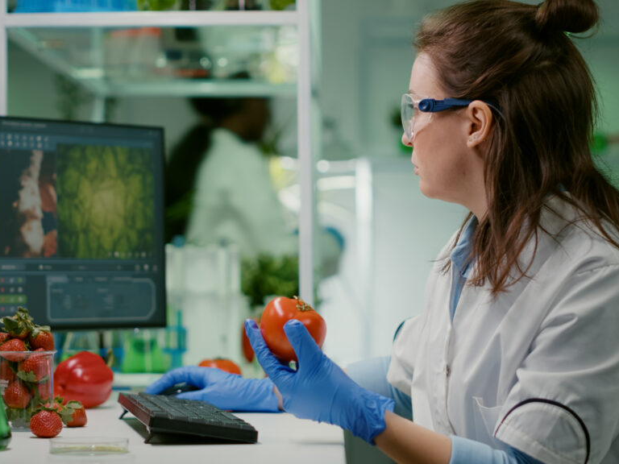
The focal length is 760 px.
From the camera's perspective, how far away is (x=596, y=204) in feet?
4.40

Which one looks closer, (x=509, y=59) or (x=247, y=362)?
(x=509, y=59)

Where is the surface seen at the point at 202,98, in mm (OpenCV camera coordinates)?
(-401, -501, 2854)

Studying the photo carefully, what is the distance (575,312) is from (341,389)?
0.38 metres

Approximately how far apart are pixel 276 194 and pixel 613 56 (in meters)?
2.11

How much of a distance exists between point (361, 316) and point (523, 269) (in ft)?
8.64

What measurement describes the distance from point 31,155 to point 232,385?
2.25ft

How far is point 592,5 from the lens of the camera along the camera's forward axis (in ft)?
4.40

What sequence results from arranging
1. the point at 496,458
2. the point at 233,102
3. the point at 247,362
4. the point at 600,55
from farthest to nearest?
1. the point at 600,55
2. the point at 233,102
3. the point at 247,362
4. the point at 496,458

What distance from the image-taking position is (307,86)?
1.93 m

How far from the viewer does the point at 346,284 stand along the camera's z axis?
3.96m

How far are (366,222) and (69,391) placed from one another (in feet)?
8.15

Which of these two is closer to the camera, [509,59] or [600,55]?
[509,59]

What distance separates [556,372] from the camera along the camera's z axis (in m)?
1.15

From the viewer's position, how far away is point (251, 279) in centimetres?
228

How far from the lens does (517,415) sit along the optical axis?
115 cm

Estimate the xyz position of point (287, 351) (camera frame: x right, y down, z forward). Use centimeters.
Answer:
(-4, 21, 137)

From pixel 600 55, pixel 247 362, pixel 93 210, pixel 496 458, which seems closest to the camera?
pixel 496 458

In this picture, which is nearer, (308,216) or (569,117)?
(569,117)

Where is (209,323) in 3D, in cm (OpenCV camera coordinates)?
(-28, 26, 215)

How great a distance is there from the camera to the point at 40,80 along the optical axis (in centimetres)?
250

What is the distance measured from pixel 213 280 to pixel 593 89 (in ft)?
3.82

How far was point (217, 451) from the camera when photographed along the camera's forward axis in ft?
3.78
